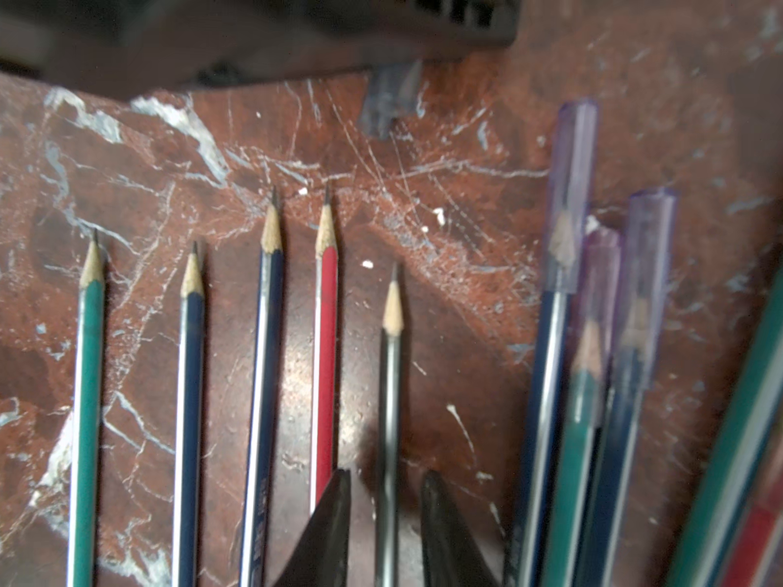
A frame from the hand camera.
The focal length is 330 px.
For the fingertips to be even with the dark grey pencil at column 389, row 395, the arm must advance 15 mm.
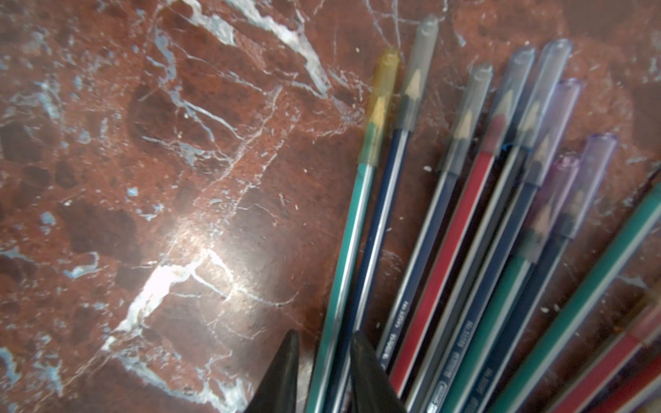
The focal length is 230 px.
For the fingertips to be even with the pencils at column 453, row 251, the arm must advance 21 mm.
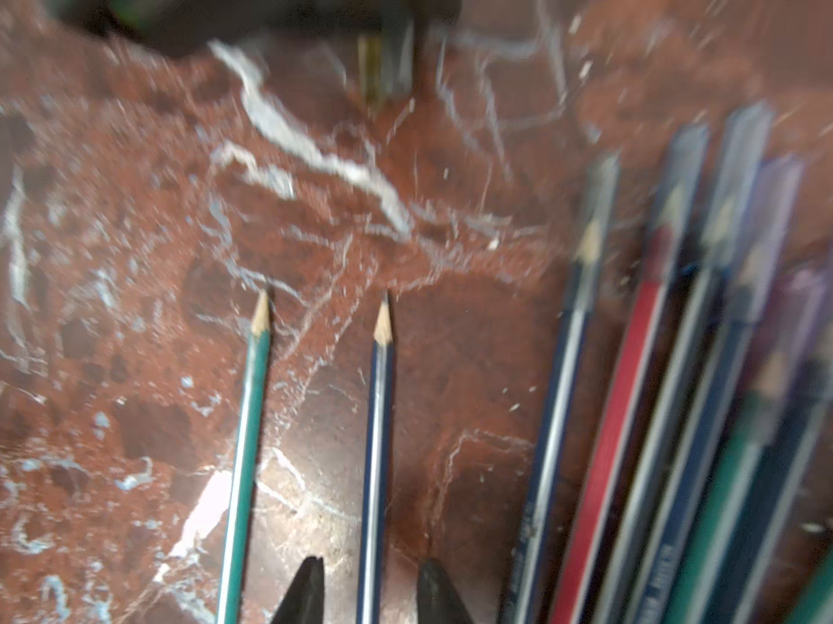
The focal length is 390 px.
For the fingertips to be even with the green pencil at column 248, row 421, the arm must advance 46 mm.
